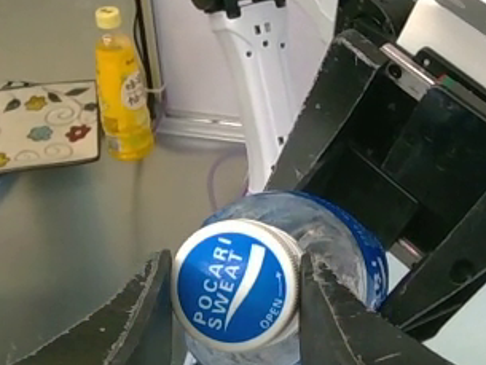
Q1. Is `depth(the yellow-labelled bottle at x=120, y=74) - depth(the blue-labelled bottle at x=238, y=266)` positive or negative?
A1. Positive

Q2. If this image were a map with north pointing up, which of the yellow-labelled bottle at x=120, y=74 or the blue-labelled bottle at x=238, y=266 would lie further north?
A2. The yellow-labelled bottle

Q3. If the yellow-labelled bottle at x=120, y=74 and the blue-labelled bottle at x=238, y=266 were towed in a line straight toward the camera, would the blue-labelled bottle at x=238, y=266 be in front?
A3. Yes

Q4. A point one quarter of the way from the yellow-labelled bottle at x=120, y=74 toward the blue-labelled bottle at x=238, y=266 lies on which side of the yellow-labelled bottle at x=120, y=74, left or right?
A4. Right

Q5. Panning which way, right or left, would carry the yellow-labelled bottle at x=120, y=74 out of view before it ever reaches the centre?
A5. Right

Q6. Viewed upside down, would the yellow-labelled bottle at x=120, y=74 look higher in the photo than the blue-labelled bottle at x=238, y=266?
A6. No

